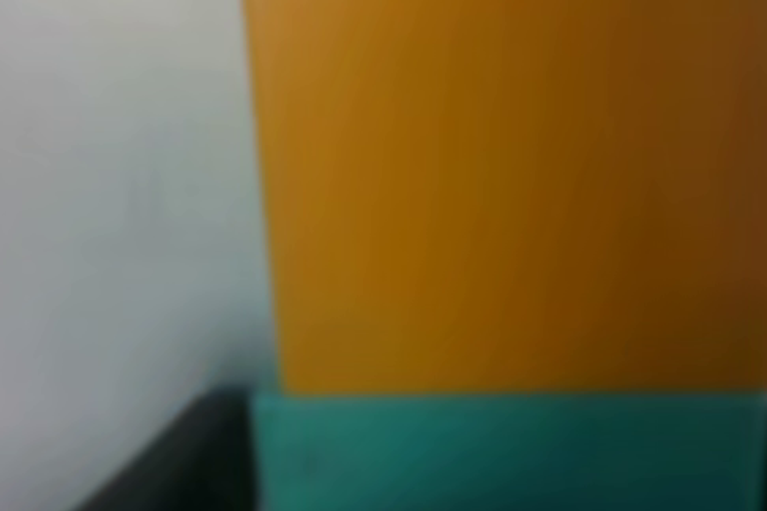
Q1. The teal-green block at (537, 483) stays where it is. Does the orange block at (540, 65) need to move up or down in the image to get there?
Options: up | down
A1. down

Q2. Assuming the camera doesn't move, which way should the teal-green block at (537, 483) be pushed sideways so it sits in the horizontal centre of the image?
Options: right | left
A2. left

